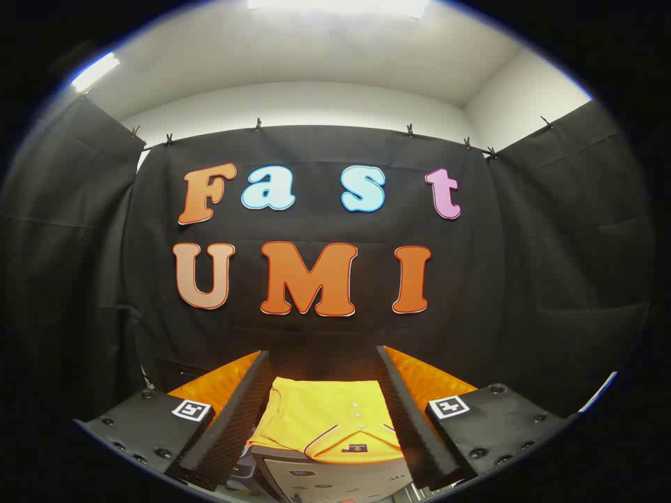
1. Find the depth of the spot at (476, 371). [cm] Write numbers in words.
Ninety-eight centimetres
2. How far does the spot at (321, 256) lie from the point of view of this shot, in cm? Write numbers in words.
Ninety-six centimetres
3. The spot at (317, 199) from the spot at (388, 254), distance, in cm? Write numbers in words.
Forty-four centimetres
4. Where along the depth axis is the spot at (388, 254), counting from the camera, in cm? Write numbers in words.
One hundred centimetres
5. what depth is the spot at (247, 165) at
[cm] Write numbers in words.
One hundred eight centimetres
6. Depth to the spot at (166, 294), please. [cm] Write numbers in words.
Ninety centimetres
